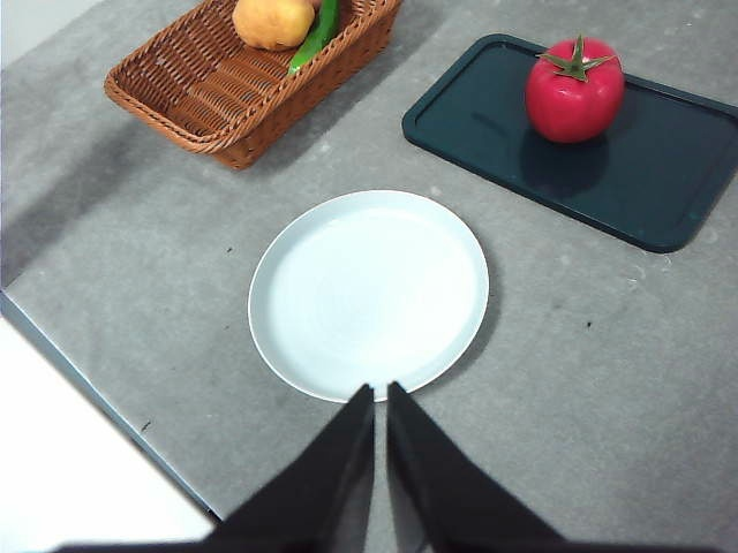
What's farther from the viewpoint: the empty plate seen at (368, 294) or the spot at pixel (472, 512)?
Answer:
The empty plate seen at (368, 294).
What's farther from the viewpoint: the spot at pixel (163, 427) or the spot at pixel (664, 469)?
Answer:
The spot at pixel (163, 427).
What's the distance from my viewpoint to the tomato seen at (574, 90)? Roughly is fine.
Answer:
0.40m.
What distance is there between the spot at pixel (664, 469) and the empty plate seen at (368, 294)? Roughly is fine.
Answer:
0.23m.
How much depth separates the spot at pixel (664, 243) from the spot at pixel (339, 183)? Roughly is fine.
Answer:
0.10m.
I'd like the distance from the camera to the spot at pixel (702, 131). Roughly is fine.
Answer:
0.43m.
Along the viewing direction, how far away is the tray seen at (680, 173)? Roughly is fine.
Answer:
0.41m.
